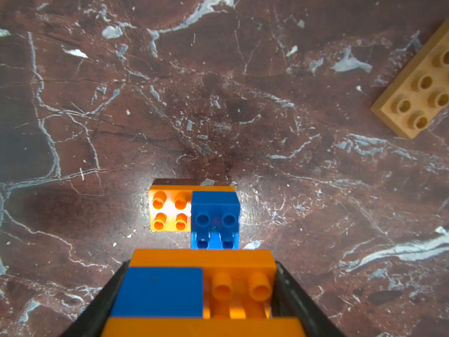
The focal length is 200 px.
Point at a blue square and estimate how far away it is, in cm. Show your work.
Location: (161, 289)
Edges: (119, 292), (203, 293)
Size in pixels = sqrt((203 - 119)^2 + (293 - 292)^2) = 84 px
Real size ≈ 3.2 cm
Distance from the camera = focal length * real size / size in pixels = 200 * 3.2 / 84 = 7.6 cm
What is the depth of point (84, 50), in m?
0.131
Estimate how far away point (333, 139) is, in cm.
14.2
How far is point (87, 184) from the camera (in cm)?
15.3
